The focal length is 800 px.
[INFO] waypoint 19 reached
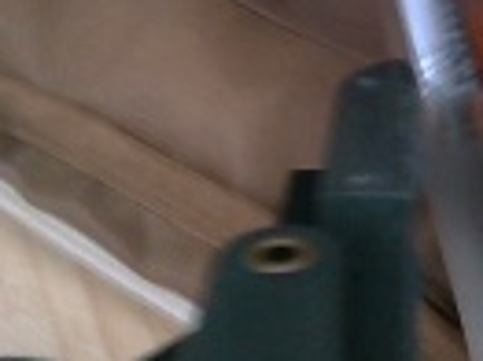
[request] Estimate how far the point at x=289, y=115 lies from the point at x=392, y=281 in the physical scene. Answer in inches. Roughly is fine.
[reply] around 3 in
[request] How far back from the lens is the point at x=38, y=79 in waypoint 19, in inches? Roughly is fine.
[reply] around 6 in
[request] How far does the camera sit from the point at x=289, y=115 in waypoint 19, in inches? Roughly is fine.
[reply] around 5 in
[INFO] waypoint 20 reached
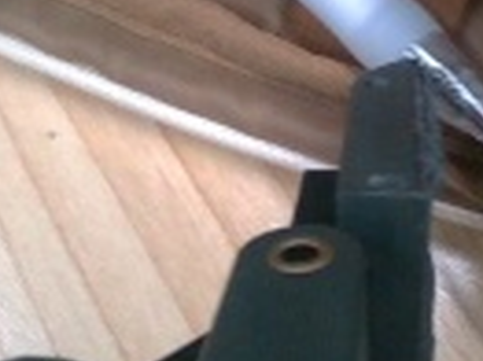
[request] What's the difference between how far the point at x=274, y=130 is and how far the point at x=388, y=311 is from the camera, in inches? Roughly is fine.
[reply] around 2 in
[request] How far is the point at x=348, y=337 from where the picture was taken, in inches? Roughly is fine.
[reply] around 2 in
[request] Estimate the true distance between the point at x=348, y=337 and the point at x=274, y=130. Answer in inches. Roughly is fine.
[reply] around 3 in
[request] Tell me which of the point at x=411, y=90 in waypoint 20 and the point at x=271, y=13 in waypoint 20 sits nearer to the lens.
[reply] the point at x=411, y=90 in waypoint 20
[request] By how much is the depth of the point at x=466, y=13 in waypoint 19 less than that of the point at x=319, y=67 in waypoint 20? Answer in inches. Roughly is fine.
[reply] 1 in
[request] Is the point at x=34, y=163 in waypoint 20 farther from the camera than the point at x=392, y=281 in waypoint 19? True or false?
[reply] true
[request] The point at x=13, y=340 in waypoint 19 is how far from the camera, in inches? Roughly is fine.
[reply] around 5 in
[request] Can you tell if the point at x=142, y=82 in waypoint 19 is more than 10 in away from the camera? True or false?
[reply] false
